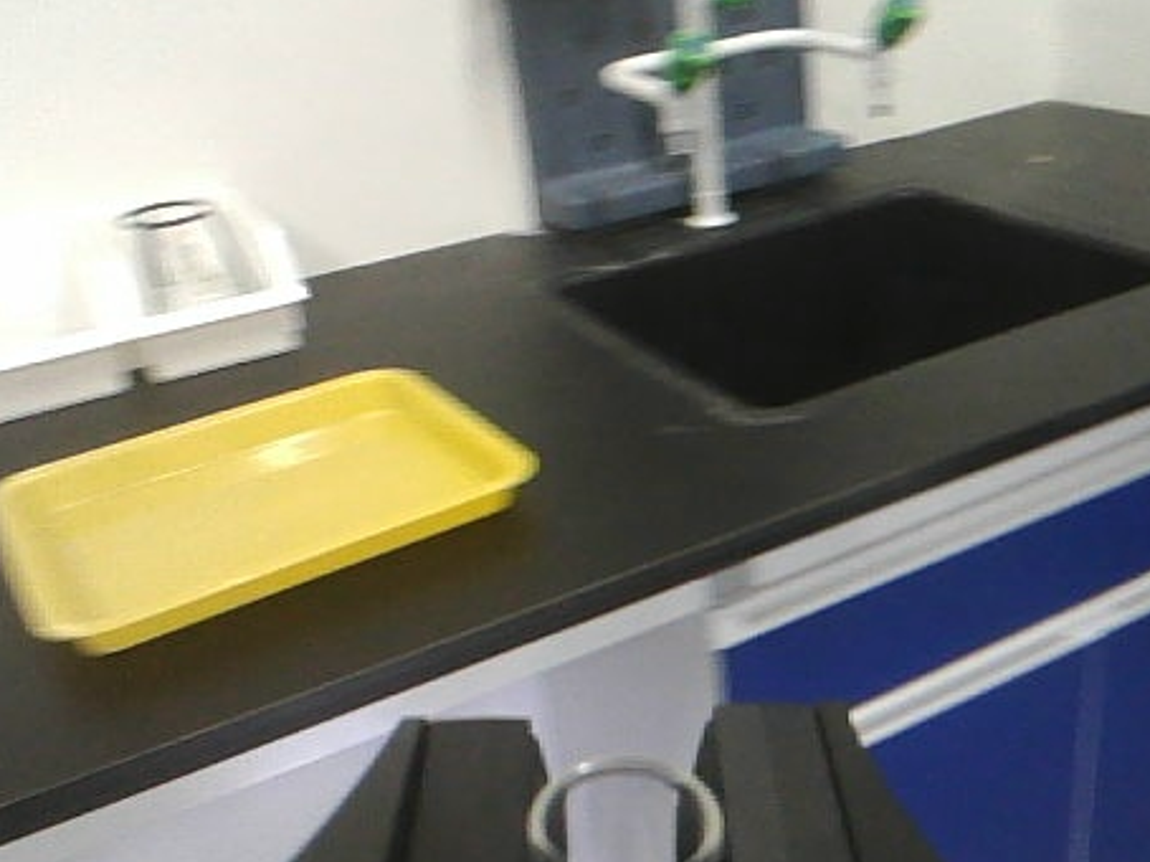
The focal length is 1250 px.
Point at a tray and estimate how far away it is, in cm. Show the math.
Location: (150, 533)
Edges: (9, 581), (485, 422)
Size in the image = sqrt((485 - 9)^2 + (581 - 422)^2) = 502 px
Real size: about 33.2 cm
Depth = focal length * real size / size in the image = 1250 * 33.2 / 502 = 82.7 cm
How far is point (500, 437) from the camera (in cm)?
90.2
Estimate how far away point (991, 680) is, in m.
1.050
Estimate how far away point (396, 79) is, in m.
1.353
